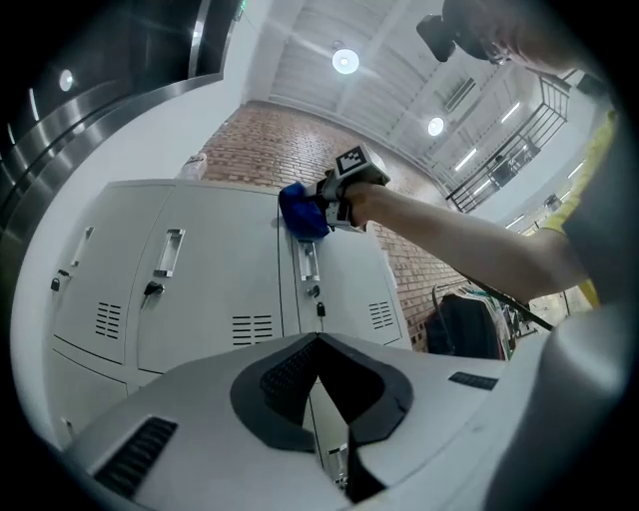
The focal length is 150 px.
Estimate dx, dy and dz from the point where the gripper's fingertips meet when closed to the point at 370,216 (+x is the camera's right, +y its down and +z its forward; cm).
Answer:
(7.8, -12.2, 13.6)

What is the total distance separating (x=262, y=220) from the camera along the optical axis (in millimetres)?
340

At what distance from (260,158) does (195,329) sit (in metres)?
1.38

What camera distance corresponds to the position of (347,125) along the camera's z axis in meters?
3.04

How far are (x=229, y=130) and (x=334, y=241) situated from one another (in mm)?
1859

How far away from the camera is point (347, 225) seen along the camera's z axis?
0.26 metres

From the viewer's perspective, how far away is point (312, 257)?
0.34 meters

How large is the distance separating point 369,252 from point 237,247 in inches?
13.81

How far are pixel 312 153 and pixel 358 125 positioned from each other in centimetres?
290.3

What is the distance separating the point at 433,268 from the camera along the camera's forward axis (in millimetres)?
1359

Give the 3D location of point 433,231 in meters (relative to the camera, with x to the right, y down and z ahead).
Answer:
(0.169, -0.038, 0.193)

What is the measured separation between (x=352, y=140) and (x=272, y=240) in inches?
124.90

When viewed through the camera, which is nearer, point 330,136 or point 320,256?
point 320,256

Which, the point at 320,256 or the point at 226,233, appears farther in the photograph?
the point at 320,256

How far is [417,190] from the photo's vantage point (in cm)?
250.8

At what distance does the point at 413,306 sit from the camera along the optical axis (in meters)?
0.99

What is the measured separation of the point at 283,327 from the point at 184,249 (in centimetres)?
24.5

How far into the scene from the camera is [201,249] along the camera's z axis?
251mm

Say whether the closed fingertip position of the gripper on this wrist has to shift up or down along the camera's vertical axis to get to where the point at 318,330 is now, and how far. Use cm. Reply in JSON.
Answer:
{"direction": "down", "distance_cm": 9.0}

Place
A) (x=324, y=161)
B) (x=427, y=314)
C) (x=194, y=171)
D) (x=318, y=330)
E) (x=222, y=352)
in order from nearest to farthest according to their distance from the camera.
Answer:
(x=222, y=352), (x=318, y=330), (x=194, y=171), (x=427, y=314), (x=324, y=161)

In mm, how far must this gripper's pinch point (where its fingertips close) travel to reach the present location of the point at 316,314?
187

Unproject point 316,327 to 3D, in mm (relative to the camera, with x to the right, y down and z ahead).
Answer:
(-8, 138, 272)

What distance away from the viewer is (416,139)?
3.67 metres

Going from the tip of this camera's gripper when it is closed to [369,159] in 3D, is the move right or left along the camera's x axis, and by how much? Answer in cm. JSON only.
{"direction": "right", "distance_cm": 7.4}

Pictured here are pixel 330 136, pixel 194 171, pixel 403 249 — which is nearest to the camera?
pixel 194 171

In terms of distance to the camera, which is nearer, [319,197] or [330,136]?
[319,197]

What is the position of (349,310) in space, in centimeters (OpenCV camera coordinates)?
(6.5, 12.1, 31.8)
